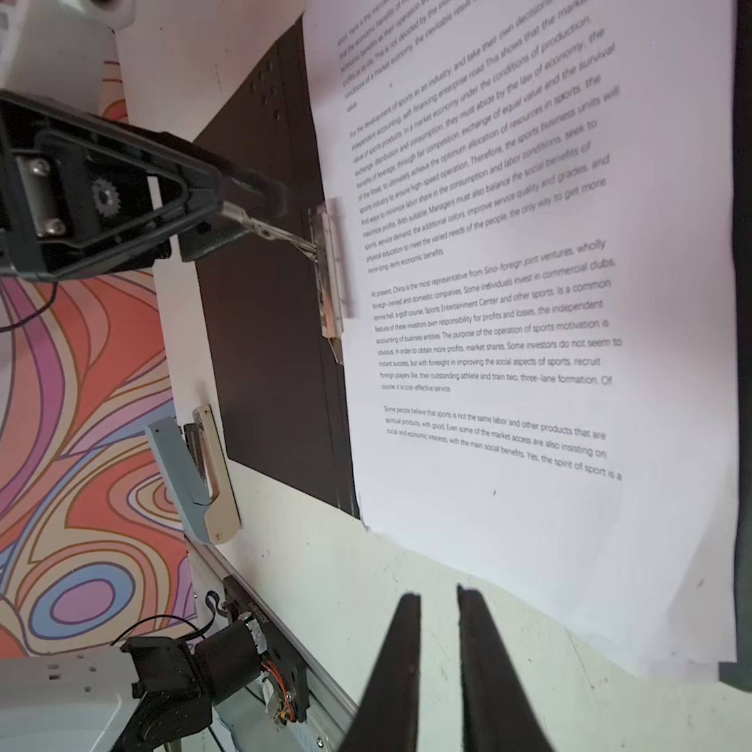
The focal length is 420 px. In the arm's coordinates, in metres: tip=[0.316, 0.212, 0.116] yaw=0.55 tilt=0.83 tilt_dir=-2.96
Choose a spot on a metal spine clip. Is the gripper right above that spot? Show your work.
Metal spine clip: pixel (331, 279)
Going straight down, the gripper lands at: (613, 473)
Offset right in the image ≈ -0.185 m
Offset up in the image ≈ 0.071 m
Image right, in the arm's axes = (cos(yaw), sin(yaw)) = (cos(0.55), sin(0.55)) = (0.853, 0.523)
Image up, in the arm's axes = (-sin(yaw), cos(yaw)) = (-0.523, 0.853)
Move = offset right · image right + offset up · image up = -0.185 · (0.853, 0.523) + 0.071 · (-0.523, 0.853) = (-0.195, -0.036) m
New position = tip + move = (0.316, 0.212) + (-0.195, -0.036) = (0.121, 0.176) m
Distance to move = √((-0.195)² + (-0.036)²) = 0.198 m
Lined up (within 0.02 m)? 0.198 ≥ 0.02, so no
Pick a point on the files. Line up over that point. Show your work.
Files: pixel (539, 326)
Going straight down, the gripper lands at: (613, 473)
Offset right in the image ≈ -0.034 m
Offset up in the image ≈ 0.051 m
Image right, in the arm's axes = (cos(yaw), sin(yaw)) = (cos(0.55), sin(0.55)) = (0.853, 0.523)
Image up, in the arm's axes = (-sin(yaw), cos(yaw)) = (-0.523, 0.853)
Move = offset right · image right + offset up · image up = -0.034 · (0.853, 0.523) + 0.051 · (-0.523, 0.853) = (-0.056, 0.026) m
New position = tip + move = (0.316, 0.212) + (-0.056, 0.026) = (0.260, 0.238) m
Distance to move = √((-0.056)² + 0.026²) = 0.062 m
Lined up to begin with (within 0.02 m)? 0.062 ≥ 0.02, so no
